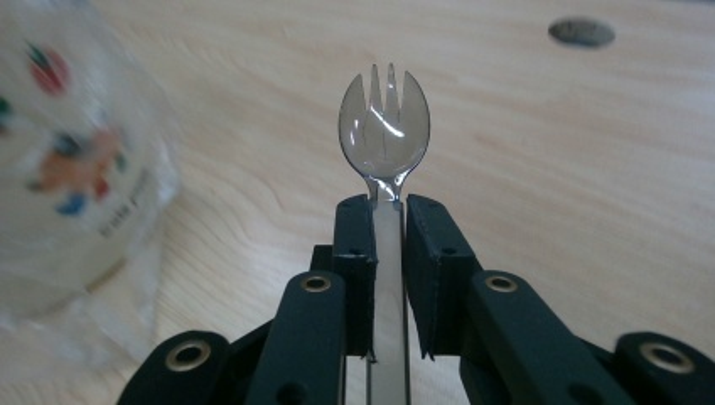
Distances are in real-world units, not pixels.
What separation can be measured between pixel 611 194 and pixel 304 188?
169mm

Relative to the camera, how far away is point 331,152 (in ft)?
0.776

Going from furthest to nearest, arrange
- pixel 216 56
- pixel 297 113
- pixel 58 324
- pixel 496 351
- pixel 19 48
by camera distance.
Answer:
pixel 216 56
pixel 297 113
pixel 58 324
pixel 19 48
pixel 496 351

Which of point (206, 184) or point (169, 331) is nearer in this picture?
point (169, 331)

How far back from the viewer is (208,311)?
0.177 meters

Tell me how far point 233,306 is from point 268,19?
11.84 inches

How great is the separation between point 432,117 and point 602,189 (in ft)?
0.358

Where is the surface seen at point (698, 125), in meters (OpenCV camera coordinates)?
(0.205, -0.046, 0.219)

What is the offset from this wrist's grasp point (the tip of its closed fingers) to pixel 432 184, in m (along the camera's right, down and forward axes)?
(0.035, -0.017, 0.099)

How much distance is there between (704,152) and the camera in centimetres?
20.6

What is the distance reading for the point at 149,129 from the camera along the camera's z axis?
19.2cm

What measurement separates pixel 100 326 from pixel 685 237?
270 millimetres

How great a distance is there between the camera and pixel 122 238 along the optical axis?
0.610ft

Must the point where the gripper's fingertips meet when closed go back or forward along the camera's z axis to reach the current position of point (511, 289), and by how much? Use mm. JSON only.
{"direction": "back", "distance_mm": 43}

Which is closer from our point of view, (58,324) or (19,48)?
(19,48)

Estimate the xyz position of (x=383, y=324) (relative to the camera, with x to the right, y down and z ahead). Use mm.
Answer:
(6, 29, 85)

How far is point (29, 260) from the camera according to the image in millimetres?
153

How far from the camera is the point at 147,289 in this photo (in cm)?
18.0

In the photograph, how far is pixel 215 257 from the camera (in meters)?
0.196

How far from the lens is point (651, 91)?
0.794ft

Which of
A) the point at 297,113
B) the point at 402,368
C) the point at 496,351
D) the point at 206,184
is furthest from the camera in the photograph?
the point at 297,113

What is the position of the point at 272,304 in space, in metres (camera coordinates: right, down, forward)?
(-0.041, 0.049, 0.176)

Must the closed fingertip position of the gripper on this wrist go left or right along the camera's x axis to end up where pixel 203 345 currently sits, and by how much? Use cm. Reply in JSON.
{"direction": "left", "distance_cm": 3.3}

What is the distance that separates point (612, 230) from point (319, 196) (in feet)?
0.506

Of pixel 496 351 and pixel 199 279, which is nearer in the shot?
pixel 496 351

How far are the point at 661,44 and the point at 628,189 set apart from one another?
0.160 metres

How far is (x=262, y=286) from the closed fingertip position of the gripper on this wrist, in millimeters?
97
